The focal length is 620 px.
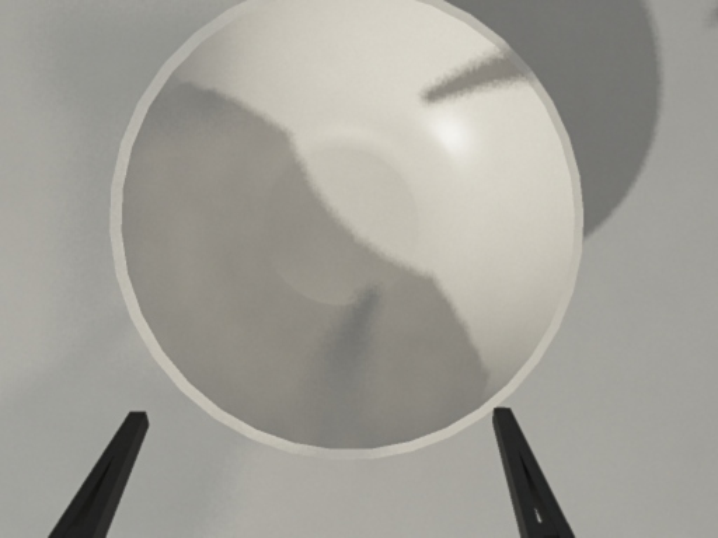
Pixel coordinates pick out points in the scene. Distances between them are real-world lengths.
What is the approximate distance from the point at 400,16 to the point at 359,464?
0.152m

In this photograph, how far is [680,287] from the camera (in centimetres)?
24.4

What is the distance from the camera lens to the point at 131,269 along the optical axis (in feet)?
0.555

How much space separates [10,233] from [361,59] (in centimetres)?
12.7

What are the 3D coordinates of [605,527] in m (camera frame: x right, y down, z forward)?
(0.096, 0.101, 0.242)

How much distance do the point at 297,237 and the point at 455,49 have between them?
0.260ft

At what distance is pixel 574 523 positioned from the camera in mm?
239

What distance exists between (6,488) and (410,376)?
137 millimetres

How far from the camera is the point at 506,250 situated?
0.210 meters

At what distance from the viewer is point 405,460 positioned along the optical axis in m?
0.226

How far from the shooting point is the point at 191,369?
0.579 feet

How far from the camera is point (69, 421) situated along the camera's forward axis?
20.5 cm

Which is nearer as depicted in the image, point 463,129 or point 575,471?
point 463,129

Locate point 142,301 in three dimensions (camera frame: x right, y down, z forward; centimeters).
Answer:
(-6.0, 0.9, 17.0)

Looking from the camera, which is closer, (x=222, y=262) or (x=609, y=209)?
(x=222, y=262)

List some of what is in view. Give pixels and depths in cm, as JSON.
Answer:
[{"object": "bowl", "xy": [347, 222], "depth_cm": 21.5}]

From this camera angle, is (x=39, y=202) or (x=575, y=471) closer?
(x=39, y=202)

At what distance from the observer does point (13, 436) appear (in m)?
0.202
